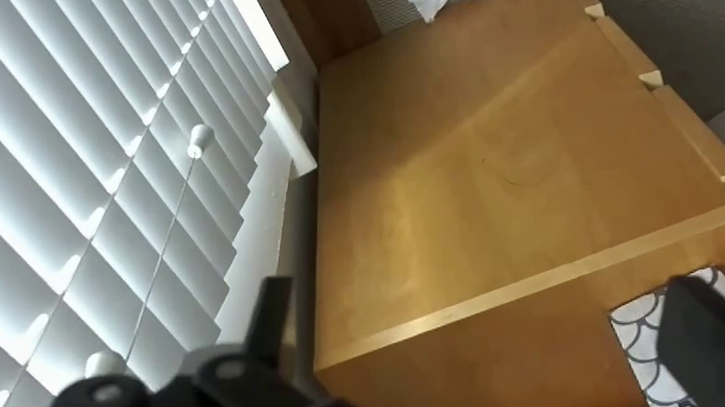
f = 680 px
**Check whether the distance from the camera to the lower-hanging tassel is below 120 cm. Answer yes or no.**
Yes

